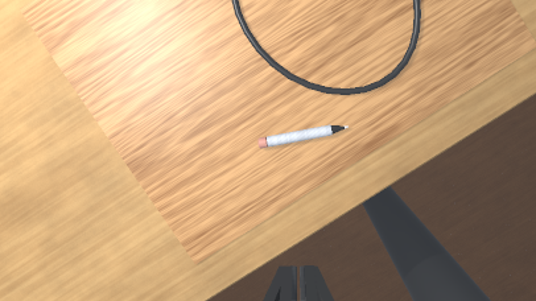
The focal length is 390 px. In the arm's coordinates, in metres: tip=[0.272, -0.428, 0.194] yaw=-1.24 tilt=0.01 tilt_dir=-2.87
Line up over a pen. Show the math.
Pen: at (299, 135)
Where the gripper would land: (297, 141)
Gap right in the picture ≈ 0.001 m
Gap up in the picture ≈ 0.007 m
Picture right, in the arm's axes = (cos(yaw), sin(yaw)) = (cos(-1.24), sin(-1.24)) = (0.325, -0.946)
Picture up, in the arm's axes = (-sin(yaw), cos(yaw)) = (0.946, 0.325)
Move = gap right × picture right + gap up × picture up = 0.001 × (0.325, -0.946) + 0.007 × (0.946, 0.325) = (0.007, 0.001) m
Target = tip + move = (0.272, -0.428) + (0.007, 0.001) = (0.279, -0.427) m
Length of the move = √(0.007² + 0.001²) = 0.007 m
Lined up to begin with (within 0.02 m)? 0.007 < 0.02, so yes
